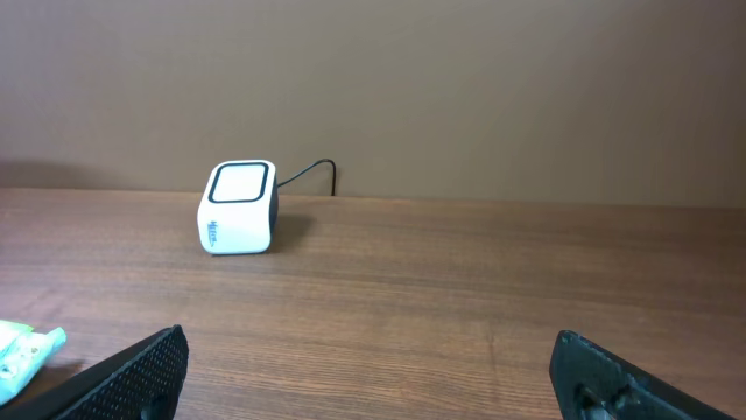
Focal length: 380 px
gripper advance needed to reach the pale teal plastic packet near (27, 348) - 15.6 cm
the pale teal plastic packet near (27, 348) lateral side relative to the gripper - left
